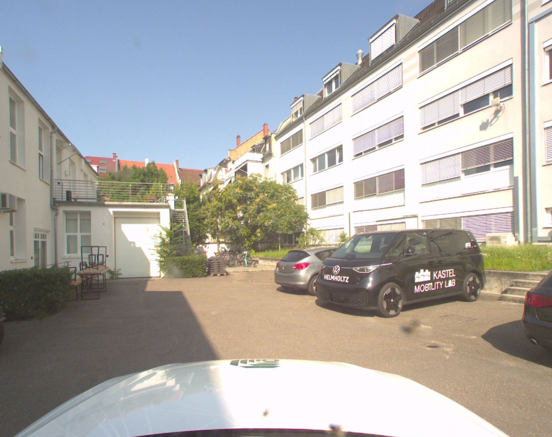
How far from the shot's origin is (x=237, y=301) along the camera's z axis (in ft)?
25.8

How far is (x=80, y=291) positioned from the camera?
9976 mm

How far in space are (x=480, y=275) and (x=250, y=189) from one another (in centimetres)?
1924

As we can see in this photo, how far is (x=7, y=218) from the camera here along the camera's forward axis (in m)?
9.98

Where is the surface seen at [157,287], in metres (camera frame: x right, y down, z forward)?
(-4.53, 2.59, 10.91)

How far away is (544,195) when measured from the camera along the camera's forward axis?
502 inches

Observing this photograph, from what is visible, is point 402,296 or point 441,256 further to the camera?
point 441,256

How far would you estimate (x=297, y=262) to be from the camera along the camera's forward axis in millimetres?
9292

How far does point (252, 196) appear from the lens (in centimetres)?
2634

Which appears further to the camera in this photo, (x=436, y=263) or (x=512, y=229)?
(x=512, y=229)

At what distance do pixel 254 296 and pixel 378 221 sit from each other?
43.4ft

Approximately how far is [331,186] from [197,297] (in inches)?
690

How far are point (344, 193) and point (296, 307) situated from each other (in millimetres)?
16685

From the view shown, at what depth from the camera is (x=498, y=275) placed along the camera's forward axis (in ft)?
29.0

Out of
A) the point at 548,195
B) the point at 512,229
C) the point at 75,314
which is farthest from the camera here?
the point at 512,229

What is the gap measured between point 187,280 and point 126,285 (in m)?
2.79

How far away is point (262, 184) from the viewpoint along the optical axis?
26789 mm

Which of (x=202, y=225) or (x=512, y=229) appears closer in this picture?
(x=512, y=229)

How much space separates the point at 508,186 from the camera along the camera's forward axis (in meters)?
14.0

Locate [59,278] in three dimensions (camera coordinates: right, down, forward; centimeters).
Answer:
(-481, 130, 619)

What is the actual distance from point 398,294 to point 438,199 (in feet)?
38.4

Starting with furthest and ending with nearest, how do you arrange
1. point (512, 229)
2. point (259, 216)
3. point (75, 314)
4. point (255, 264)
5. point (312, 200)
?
point (312, 200)
point (259, 216)
point (255, 264)
point (512, 229)
point (75, 314)

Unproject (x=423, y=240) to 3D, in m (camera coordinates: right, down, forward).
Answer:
(3.43, 0.53, 7.40)
